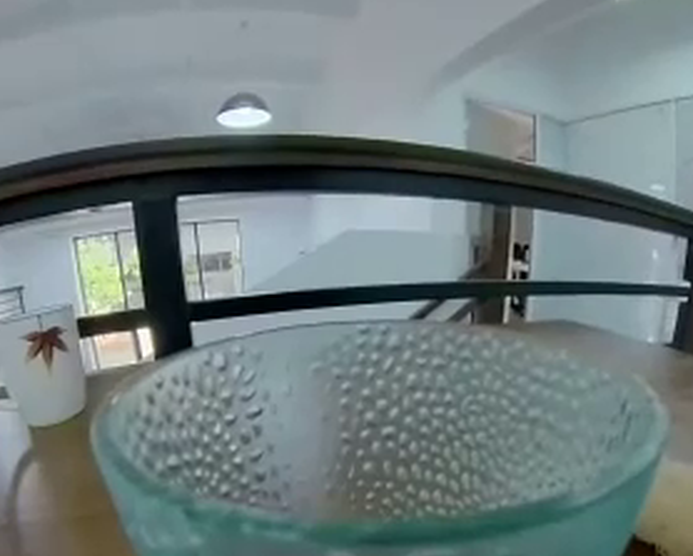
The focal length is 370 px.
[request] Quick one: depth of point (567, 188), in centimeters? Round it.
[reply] It's about 71 centimeters away.
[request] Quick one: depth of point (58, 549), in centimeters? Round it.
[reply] It's about 12 centimeters away.
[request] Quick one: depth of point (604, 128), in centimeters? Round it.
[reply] It's about 338 centimeters away.
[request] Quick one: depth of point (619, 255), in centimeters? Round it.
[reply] It's about 325 centimeters away.
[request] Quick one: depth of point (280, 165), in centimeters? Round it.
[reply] It's about 54 centimeters away.
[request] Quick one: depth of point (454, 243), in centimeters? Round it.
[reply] It's about 256 centimeters away.
